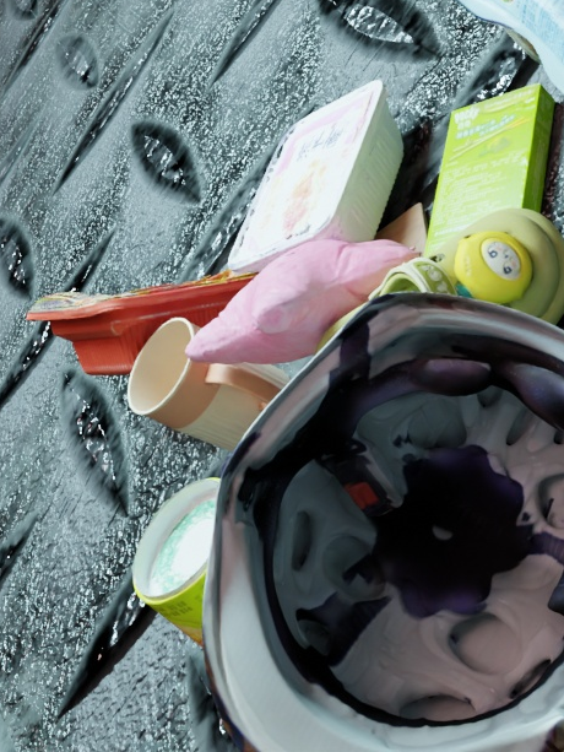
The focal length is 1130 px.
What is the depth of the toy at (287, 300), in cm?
82.5
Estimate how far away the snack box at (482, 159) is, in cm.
82.8
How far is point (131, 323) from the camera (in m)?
0.957
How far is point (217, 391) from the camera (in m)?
0.857
